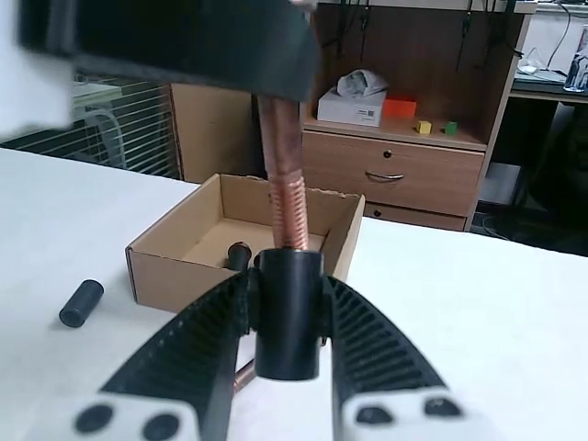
Query: From the black cylindrical sleeve at column 287, row 344, how far is the spot at pixel column 381, row 113?
A) 5.87 m
B) 2.71 m
C) 1.25 m
Result: C
Query: depth from camera for the black cylindrical sleeve at column 287, row 344
A) 0.38 m
B) 0.12 m
C) 0.22 m
D) 0.68 m
Result: B
Query: In this picture, how far from the camera is the spot at pixel column 197, row 137?
A) 1.32 m
B) 2.71 m
Result: A
Query: The spot at pixel column 475, row 152 vs the spot at pixel column 42, row 247, which is nearer the lens?
A) the spot at pixel column 42, row 247
B) the spot at pixel column 475, row 152
Result: A
Query: Camera-to-spot at pixel column 230, row 378 range?
A) 0.10 m
B) 0.15 m
Result: A
Query: How far back from the spot at pixel column 310, row 332 is the spot at pixel column 197, row 283 along the optical axis?
A) 0.17 m
B) 0.37 m
Result: A
Query: What is the distance between the camera and the spot at pixel column 381, row 113?
A) 1.29 m
B) 0.60 m
C) 0.28 m
Result: A
Query: If you stretched a string from the spot at pixel column 310, row 332 straight to the spot at pixel column 230, row 378, how long would it be? A rough figure will do.
Result: 0.03 m
